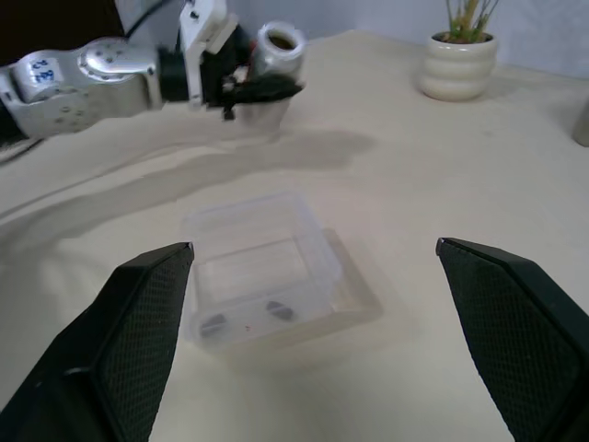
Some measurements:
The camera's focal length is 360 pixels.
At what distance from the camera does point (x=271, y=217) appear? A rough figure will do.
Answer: 34 centimetres
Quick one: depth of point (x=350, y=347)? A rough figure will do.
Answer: 23 centimetres
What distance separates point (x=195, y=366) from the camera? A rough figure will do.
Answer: 23 centimetres
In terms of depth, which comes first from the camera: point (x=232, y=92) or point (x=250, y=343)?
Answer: Point (x=250, y=343)
